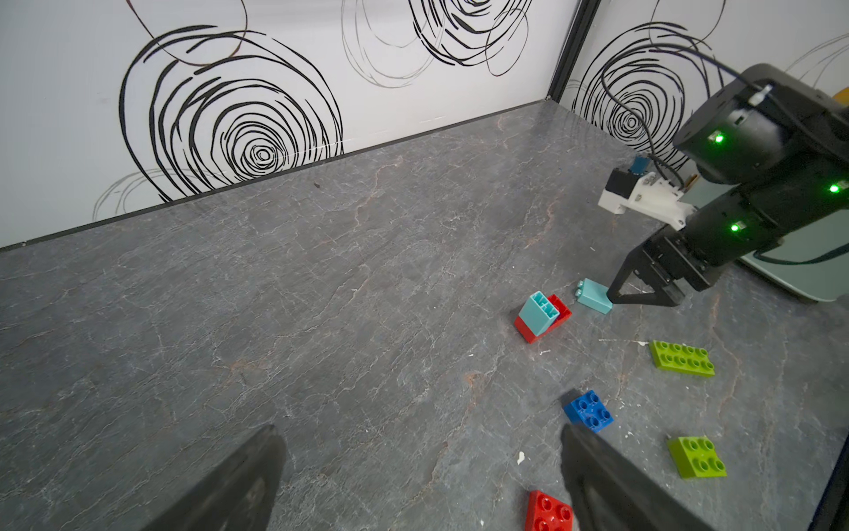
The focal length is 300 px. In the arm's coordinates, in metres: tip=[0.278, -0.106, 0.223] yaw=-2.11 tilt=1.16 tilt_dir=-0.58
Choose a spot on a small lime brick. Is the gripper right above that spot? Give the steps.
Small lime brick: at (694, 454)
Going straight down, the gripper lands at: (400, 496)
Offset right in the picture: about 0.284 m
Offset up in the picture: about 0.030 m
Picture right, in the arm's axes = (cos(yaw), sin(yaw)) = (cos(-2.11), sin(-2.11)) = (-0.513, -0.858)
Picture up, in the arm's axes = (-sin(yaw), cos(yaw)) = (0.858, -0.513)
Move = offset right * picture right + offset up * picture up = 0.284 * (-0.513, -0.858) + 0.030 * (0.858, -0.513) = (-0.120, -0.259) m
Goal = tip + move = (0.278, -0.106) + (-0.120, -0.259) = (0.158, -0.365) m
Distance to move = sqrt((-0.120)^2 + (-0.259)^2) = 0.285 m
Lined up (within 0.02 m)? 0.285 >= 0.02, so no
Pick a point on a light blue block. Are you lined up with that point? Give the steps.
Light blue block: at (537, 314)
Going straight down, the gripper lands at: (400, 496)
Offset right in the picture: about 0.143 m
Offset up in the picture: about 0.150 m
Picture right, in the arm's axes = (cos(yaw), sin(yaw)) = (cos(-2.11), sin(-2.11)) = (-0.513, -0.858)
Picture up, in the arm's axes = (-sin(yaw), cos(yaw)) = (0.858, -0.513)
Move = offset right * picture right + offset up * picture up = 0.143 * (-0.513, -0.858) + 0.150 * (0.858, -0.513) = (0.055, -0.200) m
Goal = tip + move = (0.278, -0.106) + (0.055, -0.200) = (0.333, -0.306) m
Distance to move = sqrt(0.055^2 + (-0.200)^2) = 0.207 m
Lined up (within 0.02 m)? 0.207 >= 0.02, so no
